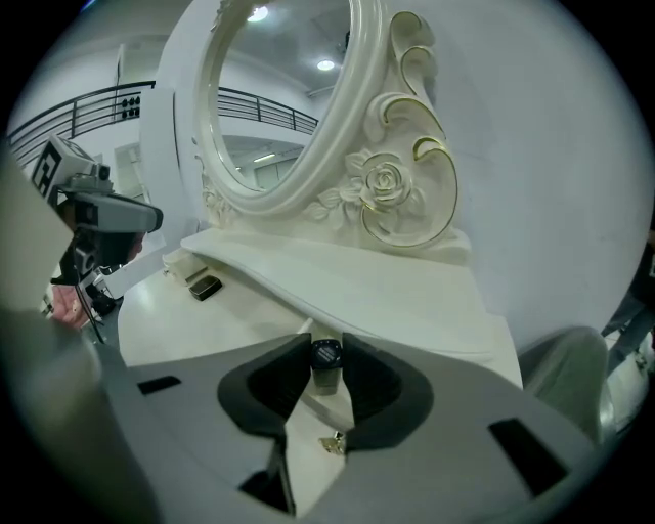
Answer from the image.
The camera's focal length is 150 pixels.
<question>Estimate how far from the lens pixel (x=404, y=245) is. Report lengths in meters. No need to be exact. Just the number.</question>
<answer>0.19</answer>
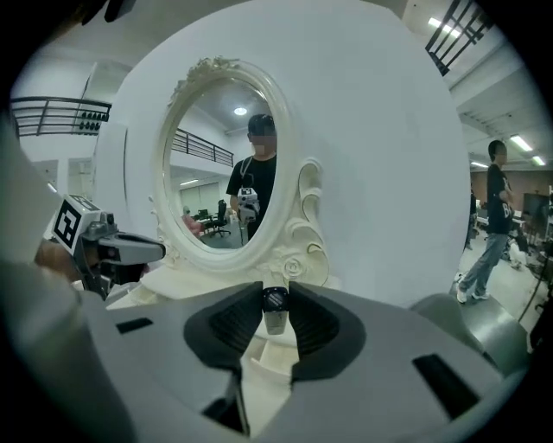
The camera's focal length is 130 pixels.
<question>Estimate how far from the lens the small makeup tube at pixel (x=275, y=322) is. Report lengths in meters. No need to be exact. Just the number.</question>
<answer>0.10</answer>
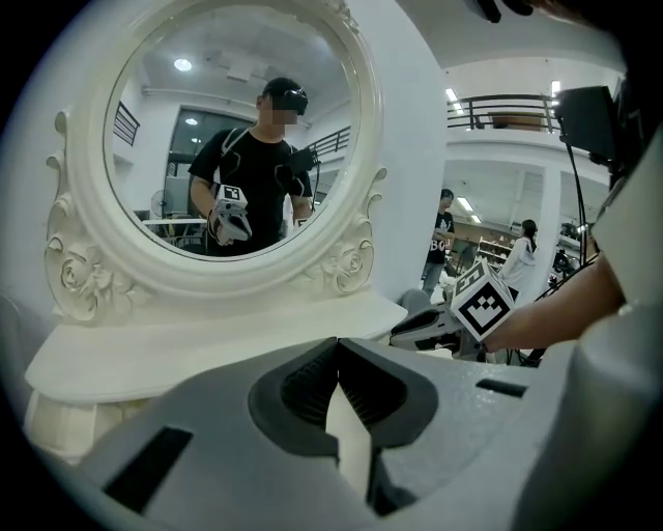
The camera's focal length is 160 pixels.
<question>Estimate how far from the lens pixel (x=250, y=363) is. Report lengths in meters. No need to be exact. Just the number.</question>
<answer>0.07</answer>
